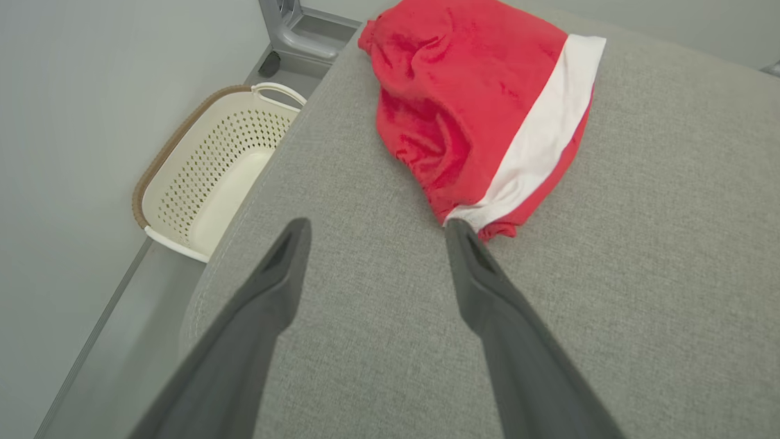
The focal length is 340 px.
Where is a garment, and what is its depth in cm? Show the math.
Location: (472, 90)
Edges: (375, 76), (576, 151)
Apparent size = √((576 - 375)² + (151 - 76)²) = 215 px
True size ≈ 16.8 cm
Depth = focal length × true size / apparent size = 340 × 16.8 / 215 = 26.6 cm
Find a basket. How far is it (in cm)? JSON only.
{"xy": [214, 159], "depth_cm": 61.3}
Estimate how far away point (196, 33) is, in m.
0.531
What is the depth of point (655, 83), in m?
0.309
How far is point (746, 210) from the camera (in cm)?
24.5
